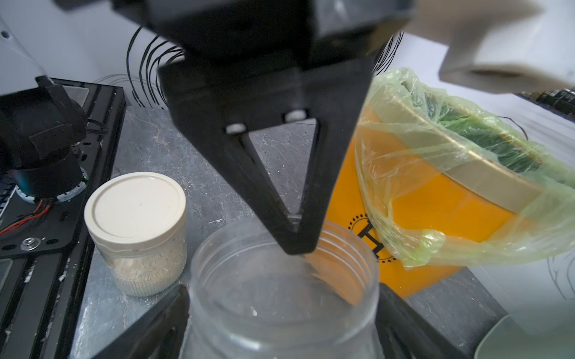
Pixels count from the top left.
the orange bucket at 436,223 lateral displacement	14.7 cm right
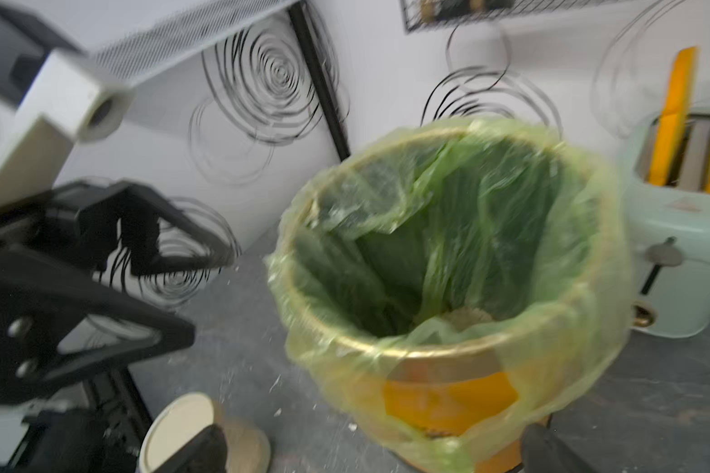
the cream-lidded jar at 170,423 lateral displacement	21.7 cm left
